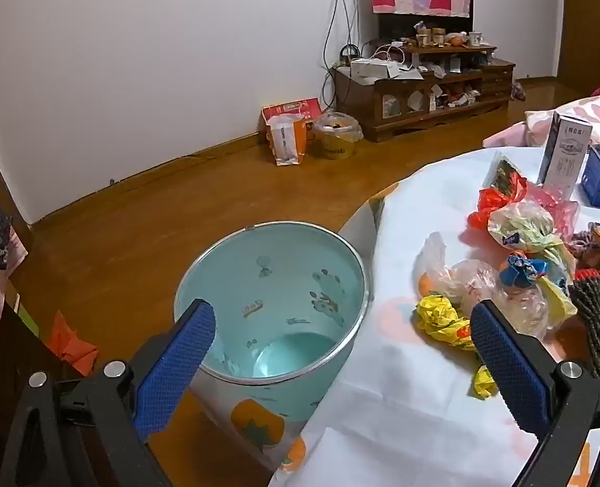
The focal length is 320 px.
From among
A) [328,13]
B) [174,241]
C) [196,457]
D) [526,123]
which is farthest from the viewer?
[328,13]

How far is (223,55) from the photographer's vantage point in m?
1.622

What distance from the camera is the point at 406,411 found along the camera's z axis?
0.216 metres

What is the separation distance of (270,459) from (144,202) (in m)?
1.675

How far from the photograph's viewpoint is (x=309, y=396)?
31.9 cm

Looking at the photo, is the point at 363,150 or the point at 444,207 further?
the point at 363,150

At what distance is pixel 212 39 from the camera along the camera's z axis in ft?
5.032

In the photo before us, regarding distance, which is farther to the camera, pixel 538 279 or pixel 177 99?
pixel 177 99

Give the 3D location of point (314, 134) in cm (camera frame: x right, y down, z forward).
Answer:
(7.4, -62.4, 175.9)

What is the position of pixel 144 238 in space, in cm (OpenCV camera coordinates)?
(-79.4, -1.2, 148.7)

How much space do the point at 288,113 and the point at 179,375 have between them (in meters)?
1.904

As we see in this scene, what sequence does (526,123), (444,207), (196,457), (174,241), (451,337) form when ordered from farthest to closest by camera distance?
(174,241) > (526,123) > (196,457) > (444,207) > (451,337)

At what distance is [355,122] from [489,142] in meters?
0.850

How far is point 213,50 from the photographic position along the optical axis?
1581 mm

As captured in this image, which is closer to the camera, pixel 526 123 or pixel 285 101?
pixel 526 123

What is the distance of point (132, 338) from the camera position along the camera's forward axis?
104.8 cm

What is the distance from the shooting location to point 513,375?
68 mm

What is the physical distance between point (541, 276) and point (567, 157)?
0.238 metres

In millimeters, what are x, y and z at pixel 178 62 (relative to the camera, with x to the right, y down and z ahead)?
(-750, -1022, 1550)

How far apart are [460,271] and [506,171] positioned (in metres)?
0.254

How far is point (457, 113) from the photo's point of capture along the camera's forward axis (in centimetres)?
196.0

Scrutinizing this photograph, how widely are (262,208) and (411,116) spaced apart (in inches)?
44.05

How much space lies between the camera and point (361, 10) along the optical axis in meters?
1.689
